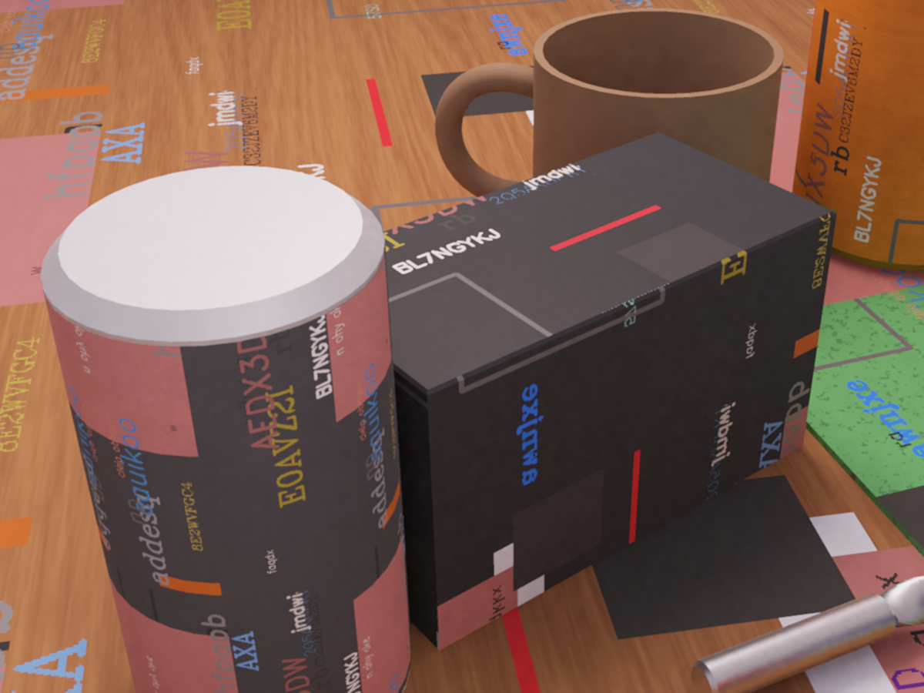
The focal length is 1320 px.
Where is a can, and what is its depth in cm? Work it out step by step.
Position in the image: (239, 430)
Edge pixels: (78, 444), (396, 424)
Apparent size = √((396 − 78)² + (444 − 424)²) = 319 px
Real size ≈ 6.3 cm
Distance = focal length × real size ÷ apparent size = 1320 × 6.3 ÷ 319 = 26.1 cm
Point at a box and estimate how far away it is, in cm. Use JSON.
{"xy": [591, 365], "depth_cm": 31.4}
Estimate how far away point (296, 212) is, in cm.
26.1
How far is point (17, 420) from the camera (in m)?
0.413
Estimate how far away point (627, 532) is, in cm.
35.4
